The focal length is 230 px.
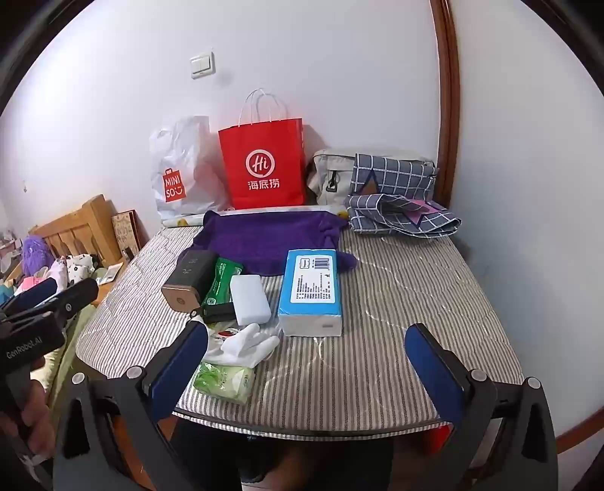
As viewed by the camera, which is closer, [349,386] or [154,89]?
[349,386]

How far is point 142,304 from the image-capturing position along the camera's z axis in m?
0.41

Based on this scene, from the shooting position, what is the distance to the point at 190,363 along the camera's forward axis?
0.284ft

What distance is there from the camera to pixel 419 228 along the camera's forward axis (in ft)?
1.62

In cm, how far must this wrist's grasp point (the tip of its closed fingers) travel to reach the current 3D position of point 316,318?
19.5

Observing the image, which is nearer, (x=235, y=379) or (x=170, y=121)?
(x=235, y=379)

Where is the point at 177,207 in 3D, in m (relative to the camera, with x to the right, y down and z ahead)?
(-0.408, -0.158, 0.644)

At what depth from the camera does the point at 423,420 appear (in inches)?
8.78

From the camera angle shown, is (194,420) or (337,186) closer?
(194,420)

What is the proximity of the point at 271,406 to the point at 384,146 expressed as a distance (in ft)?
2.52

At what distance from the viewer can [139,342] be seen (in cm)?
33.4

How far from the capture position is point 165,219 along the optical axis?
67.8 centimetres

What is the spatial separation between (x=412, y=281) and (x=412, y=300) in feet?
0.17

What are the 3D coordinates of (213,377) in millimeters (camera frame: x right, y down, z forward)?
(-128, 165, 269)

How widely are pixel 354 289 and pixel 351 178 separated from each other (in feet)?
1.13

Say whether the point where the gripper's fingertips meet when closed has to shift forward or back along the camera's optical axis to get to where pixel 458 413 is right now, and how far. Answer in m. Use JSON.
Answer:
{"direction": "back", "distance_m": 0.076}

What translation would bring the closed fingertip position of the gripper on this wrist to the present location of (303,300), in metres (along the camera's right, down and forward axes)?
(-0.006, 0.026, 0.203)

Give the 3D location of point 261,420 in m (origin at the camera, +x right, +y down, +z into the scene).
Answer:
(-0.060, 0.213, 0.244)

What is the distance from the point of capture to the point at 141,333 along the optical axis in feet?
1.15

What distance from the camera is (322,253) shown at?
423 millimetres

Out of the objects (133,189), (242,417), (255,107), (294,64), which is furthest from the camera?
(133,189)

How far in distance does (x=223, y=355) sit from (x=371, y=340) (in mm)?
221

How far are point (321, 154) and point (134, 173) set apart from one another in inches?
30.58

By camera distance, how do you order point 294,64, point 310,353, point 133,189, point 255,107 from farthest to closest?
point 133,189 → point 255,107 → point 294,64 → point 310,353

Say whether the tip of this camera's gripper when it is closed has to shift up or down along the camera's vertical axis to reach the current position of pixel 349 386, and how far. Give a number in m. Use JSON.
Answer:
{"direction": "down", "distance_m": 0.140}

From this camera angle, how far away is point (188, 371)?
0.08m

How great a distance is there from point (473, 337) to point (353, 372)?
226 mm
